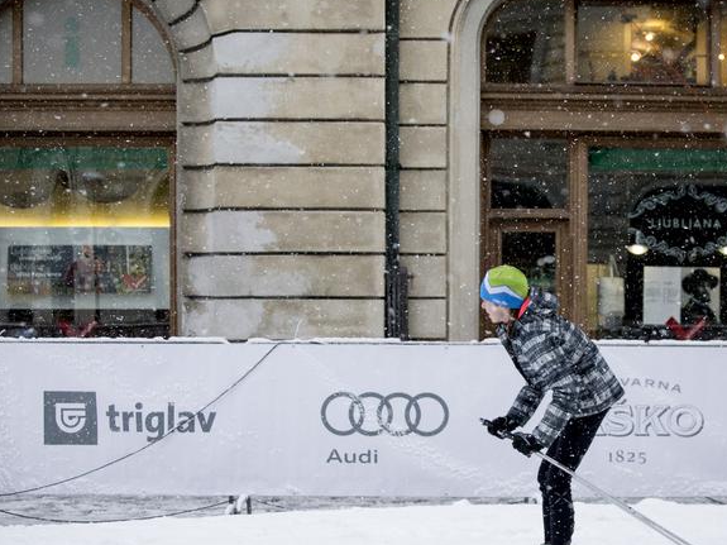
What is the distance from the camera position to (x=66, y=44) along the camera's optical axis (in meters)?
12.9

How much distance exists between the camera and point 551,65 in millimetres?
12842

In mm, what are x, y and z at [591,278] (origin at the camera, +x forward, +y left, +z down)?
(12825, -2917, 81)

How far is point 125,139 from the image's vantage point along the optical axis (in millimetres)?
13023

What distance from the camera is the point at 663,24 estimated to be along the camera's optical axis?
1291 cm

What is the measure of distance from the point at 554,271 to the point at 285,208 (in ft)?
11.6

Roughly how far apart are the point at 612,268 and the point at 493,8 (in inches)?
143

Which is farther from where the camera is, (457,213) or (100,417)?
(457,213)

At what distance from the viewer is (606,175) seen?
12.9 metres

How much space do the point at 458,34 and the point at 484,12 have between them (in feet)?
1.48

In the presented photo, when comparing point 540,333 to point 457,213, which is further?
point 457,213

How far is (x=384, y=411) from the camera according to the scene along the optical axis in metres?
8.66

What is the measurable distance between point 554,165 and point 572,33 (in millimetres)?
1681

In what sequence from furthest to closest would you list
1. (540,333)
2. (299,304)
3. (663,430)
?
1. (299,304)
2. (663,430)
3. (540,333)

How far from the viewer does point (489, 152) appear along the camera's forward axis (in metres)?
12.8

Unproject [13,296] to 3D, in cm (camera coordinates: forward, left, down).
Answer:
(1308, 447, 31)

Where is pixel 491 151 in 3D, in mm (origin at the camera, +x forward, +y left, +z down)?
(12845, -1634, -1549)

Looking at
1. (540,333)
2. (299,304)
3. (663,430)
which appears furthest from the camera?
(299,304)

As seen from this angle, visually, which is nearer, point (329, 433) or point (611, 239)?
point (329, 433)

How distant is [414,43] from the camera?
12.3 m

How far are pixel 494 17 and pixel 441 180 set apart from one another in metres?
2.26

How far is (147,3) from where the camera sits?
1261cm

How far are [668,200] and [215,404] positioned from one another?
7018 millimetres
